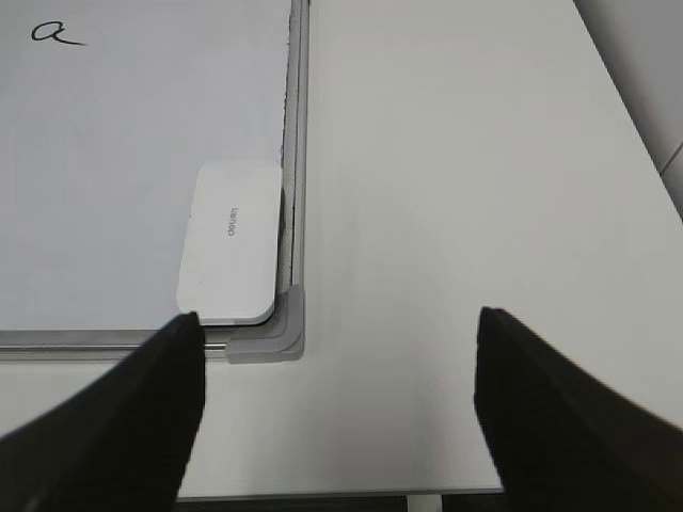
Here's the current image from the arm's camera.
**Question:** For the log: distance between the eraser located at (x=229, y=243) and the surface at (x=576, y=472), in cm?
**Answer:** 28.9 cm

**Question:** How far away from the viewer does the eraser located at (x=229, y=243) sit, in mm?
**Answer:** 342 mm

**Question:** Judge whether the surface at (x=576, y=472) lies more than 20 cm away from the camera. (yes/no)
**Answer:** no

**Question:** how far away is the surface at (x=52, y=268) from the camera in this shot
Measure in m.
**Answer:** 0.362 m

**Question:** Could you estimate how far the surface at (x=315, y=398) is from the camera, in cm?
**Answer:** 31.9 cm

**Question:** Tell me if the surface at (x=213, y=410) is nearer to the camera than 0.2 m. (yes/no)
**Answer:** no

